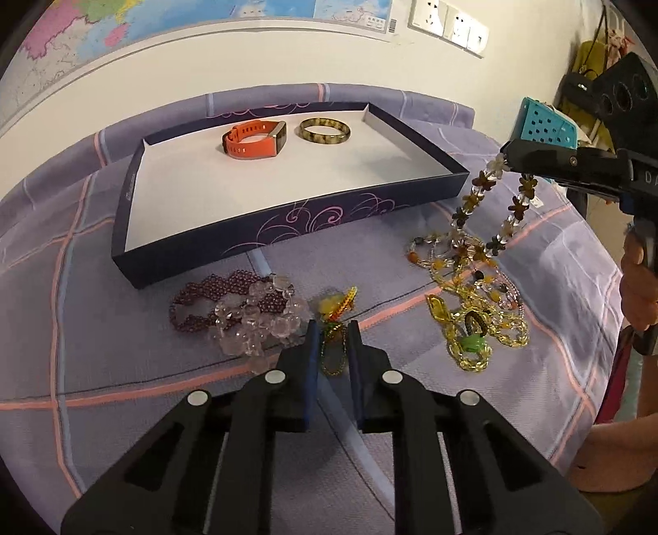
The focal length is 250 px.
Estimate how far from the lens point x=418, y=137 is.
[A] 52.9 centimetres
[B] 25.2 centimetres
[C] 36.5 centimetres
[D] 76.6 centimetres
-> [B]
is point x=236, y=181 nearer to camera compared to point x=326, y=378
[A] Yes
[B] No
-> [B]
What is the depth value of point x=297, y=70?
[A] 114.4 centimetres
[B] 72.5 centimetres
[C] 29.1 centimetres
[D] 45.9 centimetres
-> [C]
Could you figure out which of point x=364, y=314 and point x=414, y=132 is farther away?
[A] point x=414, y=132
[B] point x=364, y=314
-> [A]
